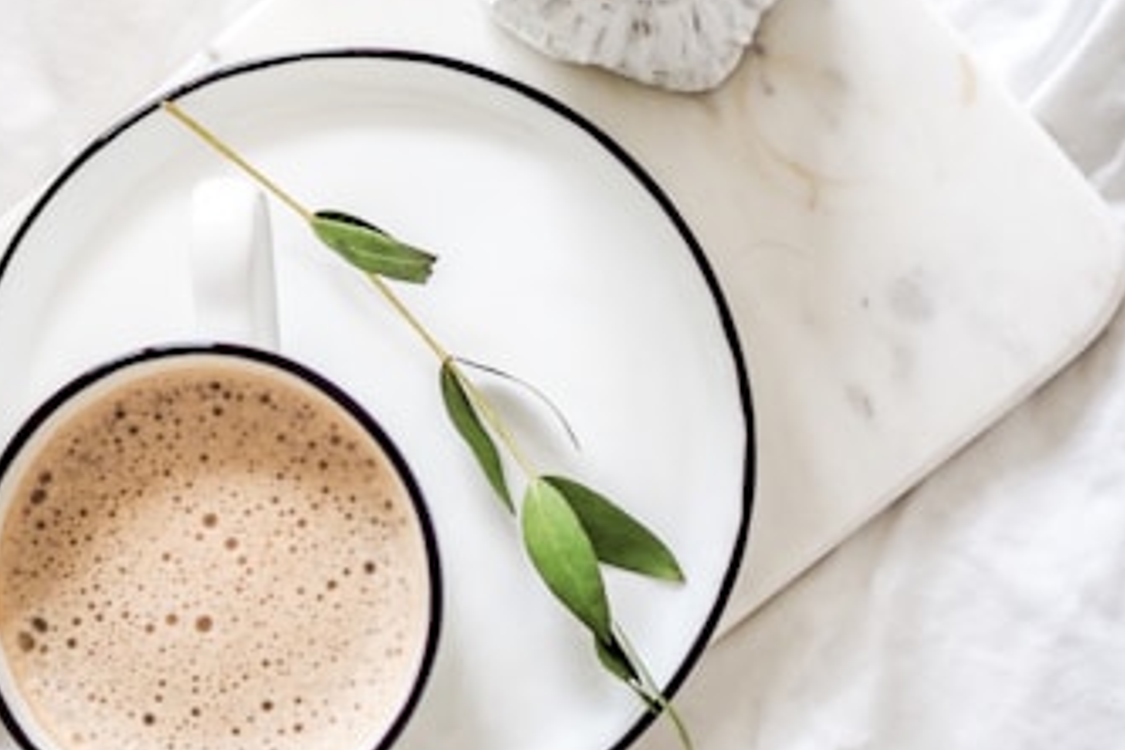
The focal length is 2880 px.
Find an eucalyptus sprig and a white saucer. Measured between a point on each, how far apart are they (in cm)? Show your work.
Eucalyptus sprig: at (508, 471), depth ≈ 59.2 cm
White saucer: at (494, 302), depth ≈ 59.6 cm
Gap across the image ≈ 3.5 cm
Depth gap = 59.6 - 59.2 = 0.4 cm
Straight-line distance = sqrt(gap across the image^2 + depth gap^2) = sqrt(3.5^2 + 0.4^2) = 3.5 cm
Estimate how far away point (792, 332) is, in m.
0.595
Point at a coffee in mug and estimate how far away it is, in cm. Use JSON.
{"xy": [204, 589], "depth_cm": 56.0}
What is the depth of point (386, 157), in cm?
59.8
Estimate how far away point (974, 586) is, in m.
0.606
